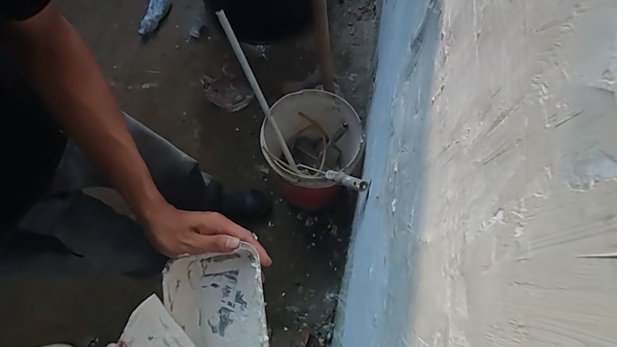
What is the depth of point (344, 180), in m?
0.850
